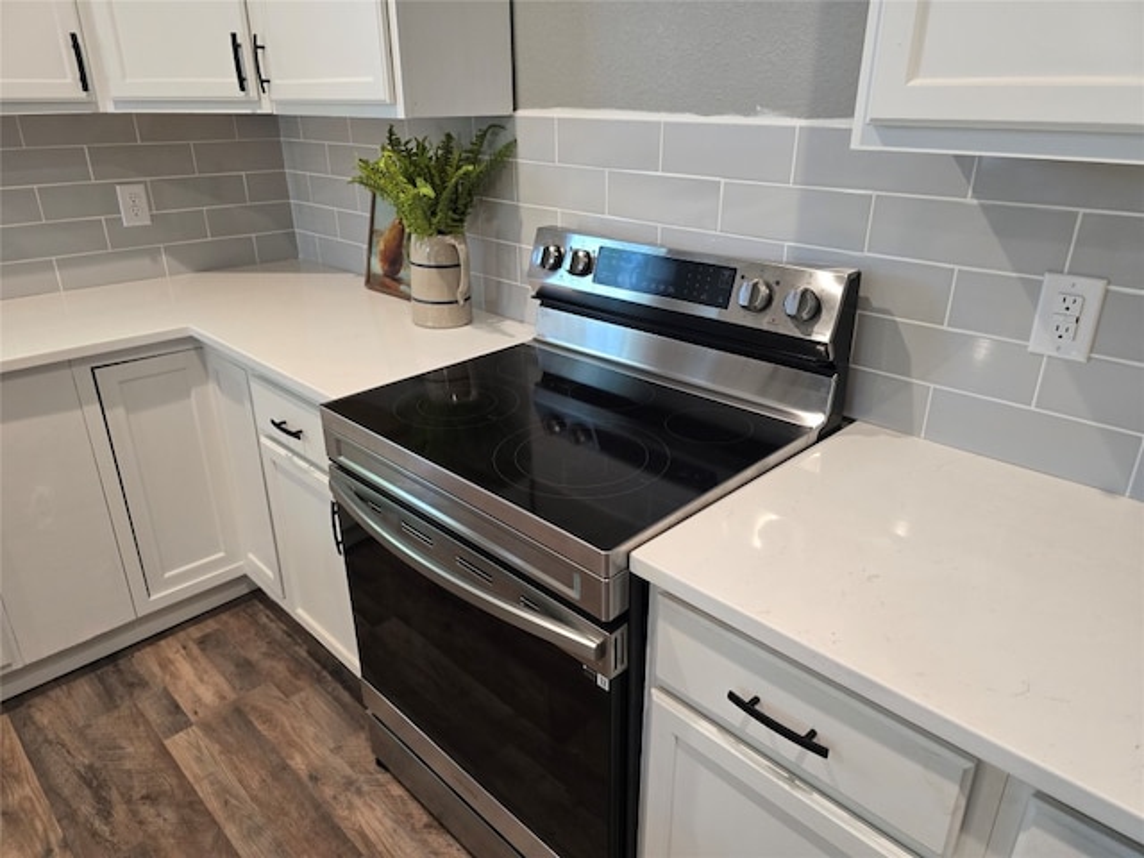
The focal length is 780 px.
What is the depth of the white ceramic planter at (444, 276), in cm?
175.3
